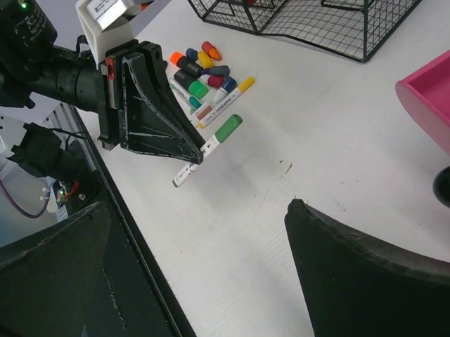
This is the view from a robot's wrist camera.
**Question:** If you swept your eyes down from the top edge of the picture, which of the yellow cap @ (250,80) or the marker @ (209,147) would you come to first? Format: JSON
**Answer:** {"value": "the yellow cap"}

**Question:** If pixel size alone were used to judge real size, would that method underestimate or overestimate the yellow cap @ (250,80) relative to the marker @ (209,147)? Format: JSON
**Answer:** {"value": "underestimate"}

